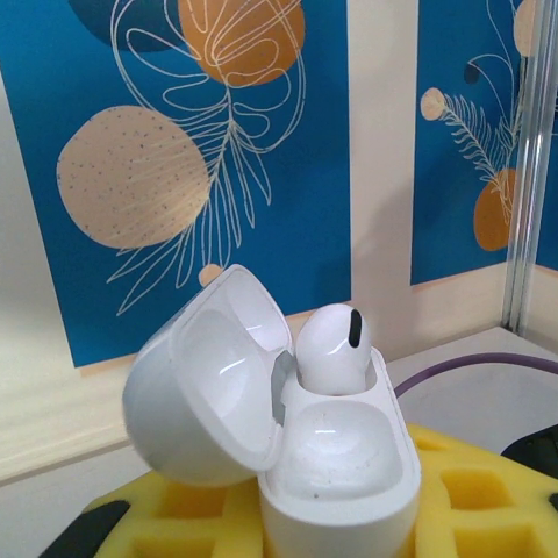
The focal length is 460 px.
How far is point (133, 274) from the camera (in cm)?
58.6
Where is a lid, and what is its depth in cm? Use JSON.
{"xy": [200, 398], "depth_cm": 4.9}
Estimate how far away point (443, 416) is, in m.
0.675
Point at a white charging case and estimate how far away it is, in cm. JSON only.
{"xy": [333, 459], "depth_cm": 5.8}
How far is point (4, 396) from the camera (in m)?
0.552
